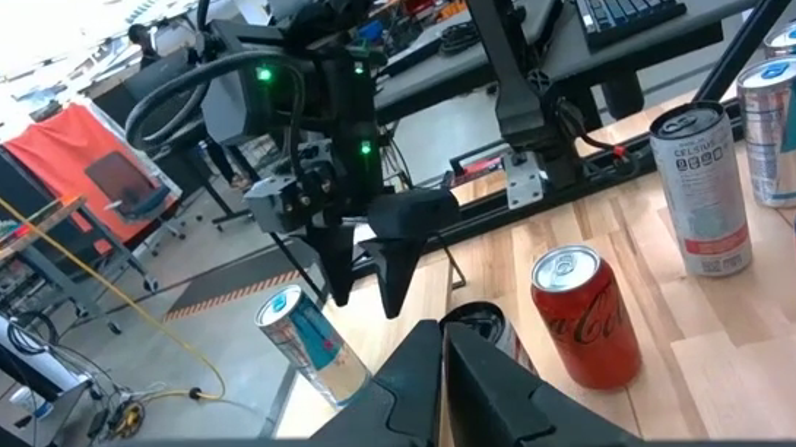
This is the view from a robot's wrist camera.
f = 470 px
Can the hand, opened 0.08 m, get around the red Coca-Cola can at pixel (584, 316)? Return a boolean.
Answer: True
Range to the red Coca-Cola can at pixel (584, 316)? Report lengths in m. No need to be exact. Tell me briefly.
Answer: From the lens, the red Coca-Cola can at pixel (584, 316) is about 0.36 m away.
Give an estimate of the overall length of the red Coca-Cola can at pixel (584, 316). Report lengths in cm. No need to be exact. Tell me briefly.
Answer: The estimate for the length of the red Coca-Cola can at pixel (584, 316) is 13 cm.
